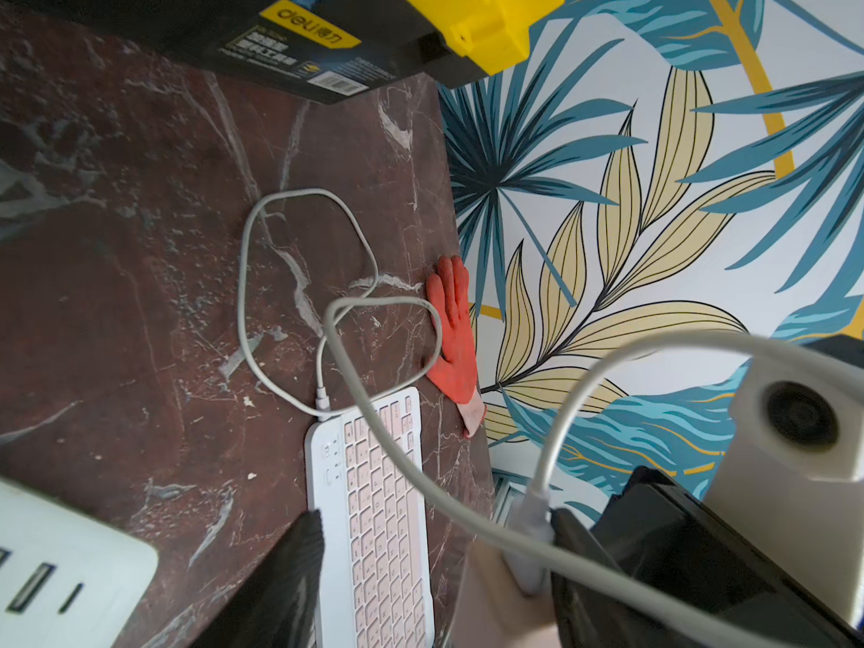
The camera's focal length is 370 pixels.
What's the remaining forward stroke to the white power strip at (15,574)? About 0.3 inches.
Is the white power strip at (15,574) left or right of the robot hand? Left.
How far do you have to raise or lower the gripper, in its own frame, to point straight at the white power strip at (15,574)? Offset is 1.3 inches down.
